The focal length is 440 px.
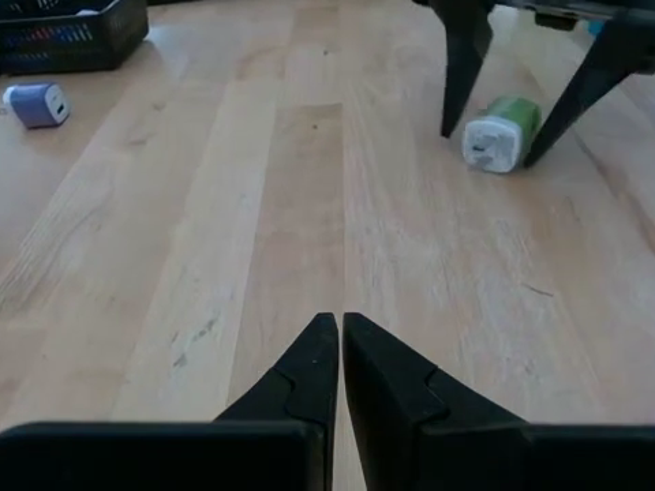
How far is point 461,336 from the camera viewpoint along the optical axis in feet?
0.599

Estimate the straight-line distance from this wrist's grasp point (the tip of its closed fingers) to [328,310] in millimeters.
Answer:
86

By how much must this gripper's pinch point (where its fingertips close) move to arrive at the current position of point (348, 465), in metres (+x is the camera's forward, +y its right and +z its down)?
(0.040, 0.005, 0.054)

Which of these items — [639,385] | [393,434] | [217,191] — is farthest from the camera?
[217,191]

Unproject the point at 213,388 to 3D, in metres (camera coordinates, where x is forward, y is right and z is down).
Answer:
(0.172, -0.045, 0.057)

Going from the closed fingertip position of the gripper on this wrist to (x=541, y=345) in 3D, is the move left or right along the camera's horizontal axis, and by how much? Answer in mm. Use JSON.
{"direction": "right", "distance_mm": 81}

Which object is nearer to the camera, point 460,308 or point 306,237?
point 460,308

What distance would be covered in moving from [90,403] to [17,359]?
0.157 ft

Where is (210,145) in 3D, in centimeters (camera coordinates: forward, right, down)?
(29.7, -8.0, -6.8)

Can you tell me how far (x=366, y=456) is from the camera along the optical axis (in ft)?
0.283

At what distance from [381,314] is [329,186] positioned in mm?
93

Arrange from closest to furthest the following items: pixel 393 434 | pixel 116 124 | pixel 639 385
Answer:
pixel 393 434
pixel 639 385
pixel 116 124

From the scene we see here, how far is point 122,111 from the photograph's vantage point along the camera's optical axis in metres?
0.343

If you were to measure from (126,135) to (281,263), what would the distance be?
0.600 ft

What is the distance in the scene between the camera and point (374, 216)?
236 mm

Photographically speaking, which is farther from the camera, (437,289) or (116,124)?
(116,124)

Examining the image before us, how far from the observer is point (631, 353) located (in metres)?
0.173

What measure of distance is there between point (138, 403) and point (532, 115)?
0.242 m

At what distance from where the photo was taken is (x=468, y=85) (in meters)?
0.258

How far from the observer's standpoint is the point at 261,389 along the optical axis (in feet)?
0.218

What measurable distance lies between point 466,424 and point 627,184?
0.234 m

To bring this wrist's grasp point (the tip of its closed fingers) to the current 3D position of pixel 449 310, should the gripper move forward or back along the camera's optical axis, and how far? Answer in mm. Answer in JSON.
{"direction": "forward", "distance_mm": 82}

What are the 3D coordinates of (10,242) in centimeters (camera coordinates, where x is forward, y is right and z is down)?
(24.2, -18.4, -0.2)

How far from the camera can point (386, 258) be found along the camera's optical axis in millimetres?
215

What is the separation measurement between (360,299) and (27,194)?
0.753ft

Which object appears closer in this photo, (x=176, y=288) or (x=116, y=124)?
(x=176, y=288)

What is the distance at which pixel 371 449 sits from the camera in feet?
0.266
